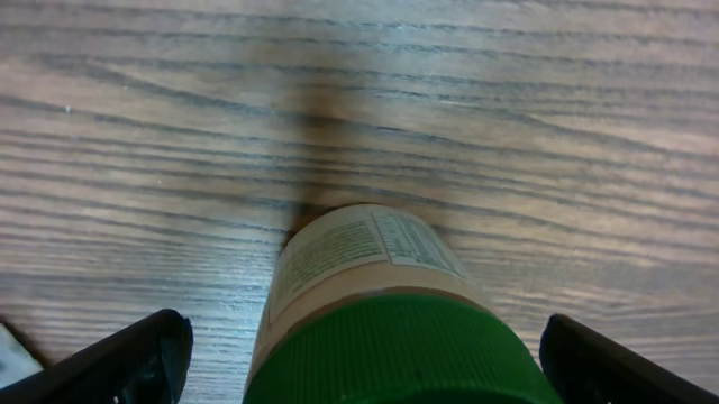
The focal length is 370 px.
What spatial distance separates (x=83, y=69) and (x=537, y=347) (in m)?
0.198

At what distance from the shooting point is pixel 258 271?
13.5 centimetres

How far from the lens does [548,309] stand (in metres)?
0.153

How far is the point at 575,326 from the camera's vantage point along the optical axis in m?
0.084

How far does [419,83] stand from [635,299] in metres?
0.132

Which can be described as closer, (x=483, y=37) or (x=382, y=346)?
(x=382, y=346)

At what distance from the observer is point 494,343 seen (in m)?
0.072

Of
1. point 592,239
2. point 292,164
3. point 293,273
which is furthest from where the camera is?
point 592,239

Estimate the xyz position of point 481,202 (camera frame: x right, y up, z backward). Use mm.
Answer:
(44, 0, -135)

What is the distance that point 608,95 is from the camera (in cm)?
12.7

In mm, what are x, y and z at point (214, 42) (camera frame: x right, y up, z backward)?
(-45, 49, -110)

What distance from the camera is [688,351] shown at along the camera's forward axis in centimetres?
16.8

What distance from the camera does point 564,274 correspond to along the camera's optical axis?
0.148 metres

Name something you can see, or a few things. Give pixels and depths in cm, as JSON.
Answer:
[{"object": "green ribbed cap", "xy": [394, 350], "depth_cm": 6.5}, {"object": "beige printed label", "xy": [360, 253], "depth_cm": 9.5}]

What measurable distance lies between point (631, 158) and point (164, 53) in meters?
0.165

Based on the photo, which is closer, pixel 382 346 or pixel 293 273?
pixel 382 346

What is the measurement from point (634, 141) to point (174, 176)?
0.537ft

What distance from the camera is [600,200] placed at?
0.139 m
